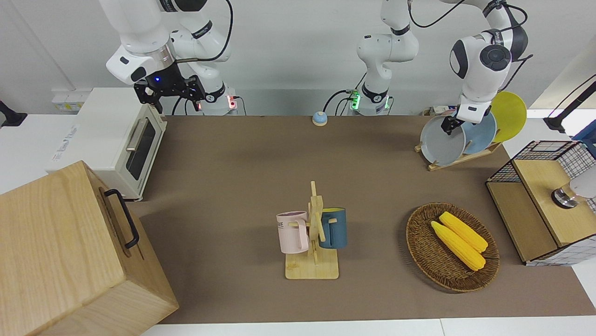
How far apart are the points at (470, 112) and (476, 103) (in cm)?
2.7
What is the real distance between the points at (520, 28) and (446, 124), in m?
0.311
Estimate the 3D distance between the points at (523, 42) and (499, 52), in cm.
11.1
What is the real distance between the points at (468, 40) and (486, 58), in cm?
10.0
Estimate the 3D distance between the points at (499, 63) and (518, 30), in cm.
14.5
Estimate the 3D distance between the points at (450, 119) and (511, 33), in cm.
27.0
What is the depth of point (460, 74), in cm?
80.3
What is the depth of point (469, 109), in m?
0.820
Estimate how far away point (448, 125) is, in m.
0.937
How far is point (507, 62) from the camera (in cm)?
69.8
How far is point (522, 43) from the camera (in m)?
0.746
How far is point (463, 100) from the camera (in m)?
0.830
